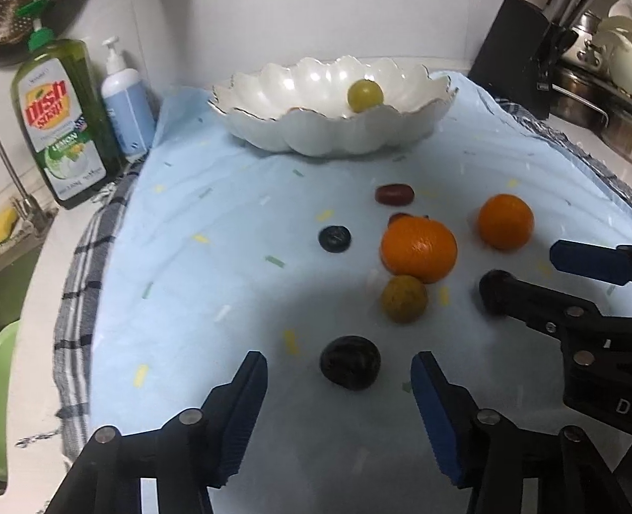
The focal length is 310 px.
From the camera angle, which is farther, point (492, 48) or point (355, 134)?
point (492, 48)

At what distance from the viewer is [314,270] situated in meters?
0.20

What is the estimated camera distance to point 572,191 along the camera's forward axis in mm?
254

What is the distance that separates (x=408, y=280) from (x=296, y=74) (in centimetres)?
39.7

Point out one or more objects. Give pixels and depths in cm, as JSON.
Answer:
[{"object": "dark plum", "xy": [350, 363], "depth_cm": 13.9}]

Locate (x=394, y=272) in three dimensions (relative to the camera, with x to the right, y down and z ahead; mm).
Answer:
(46, 9, 178)

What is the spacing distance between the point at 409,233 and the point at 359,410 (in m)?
0.10

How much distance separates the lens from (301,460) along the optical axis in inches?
4.78

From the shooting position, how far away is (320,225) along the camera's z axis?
23.5cm

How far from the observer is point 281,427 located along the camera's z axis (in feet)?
0.44

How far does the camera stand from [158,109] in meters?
0.39

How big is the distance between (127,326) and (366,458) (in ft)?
0.56

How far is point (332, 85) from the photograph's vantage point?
422 mm

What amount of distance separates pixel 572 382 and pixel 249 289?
0.18m

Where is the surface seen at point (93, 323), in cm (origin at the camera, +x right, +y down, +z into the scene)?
(-16.7, 4.5, 18.4)

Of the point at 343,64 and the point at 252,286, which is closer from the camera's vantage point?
the point at 252,286

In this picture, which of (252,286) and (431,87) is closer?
(252,286)

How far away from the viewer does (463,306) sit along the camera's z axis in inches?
6.84
